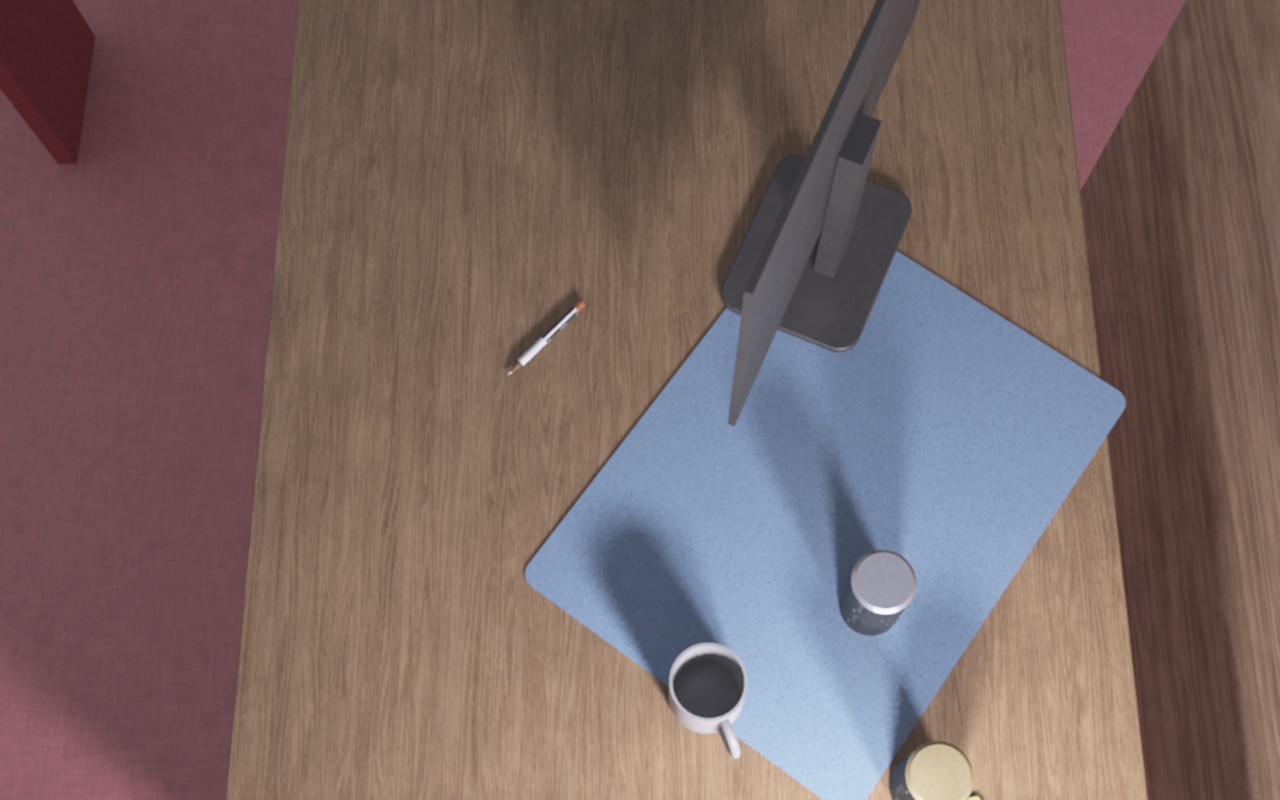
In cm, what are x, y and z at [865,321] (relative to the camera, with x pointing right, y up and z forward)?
(25.9, 9.0, 174.2)

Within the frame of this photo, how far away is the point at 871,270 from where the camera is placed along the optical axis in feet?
5.782

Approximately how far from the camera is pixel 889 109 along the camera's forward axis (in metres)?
1.849

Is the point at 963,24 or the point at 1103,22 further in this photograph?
the point at 1103,22

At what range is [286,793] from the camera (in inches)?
62.24

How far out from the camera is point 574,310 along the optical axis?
1754 mm

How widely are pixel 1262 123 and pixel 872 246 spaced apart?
1.499ft

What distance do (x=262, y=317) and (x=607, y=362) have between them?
3.939 ft

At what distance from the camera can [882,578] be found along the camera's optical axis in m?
1.524

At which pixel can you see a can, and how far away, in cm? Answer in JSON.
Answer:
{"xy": [877, 592], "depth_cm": 151.9}

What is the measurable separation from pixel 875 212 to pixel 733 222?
0.168 metres

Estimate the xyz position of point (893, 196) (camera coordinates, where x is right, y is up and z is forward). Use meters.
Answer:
(0.300, 0.241, 1.795)

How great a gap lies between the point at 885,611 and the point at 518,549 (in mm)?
412

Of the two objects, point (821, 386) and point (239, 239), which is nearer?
point (821, 386)

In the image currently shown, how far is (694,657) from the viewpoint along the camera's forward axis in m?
1.585

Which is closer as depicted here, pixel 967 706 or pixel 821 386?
pixel 967 706

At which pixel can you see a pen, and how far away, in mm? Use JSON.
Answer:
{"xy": [548, 335], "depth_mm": 1744}

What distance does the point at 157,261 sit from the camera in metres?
2.788

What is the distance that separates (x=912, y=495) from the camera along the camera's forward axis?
5.510 feet
